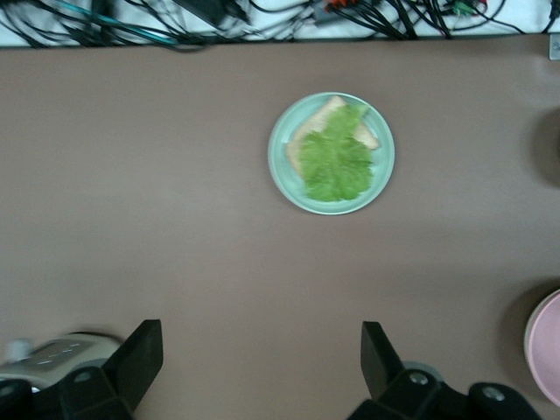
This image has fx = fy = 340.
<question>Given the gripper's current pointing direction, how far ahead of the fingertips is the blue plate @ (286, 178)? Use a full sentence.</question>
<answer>Along the tool axis, the blue plate @ (286, 178) sits beyond the tool tip by 41 centimeters.</answer>
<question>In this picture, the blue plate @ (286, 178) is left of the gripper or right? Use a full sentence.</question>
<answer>The lateral correction needed for the blue plate @ (286, 178) is to the right.</answer>
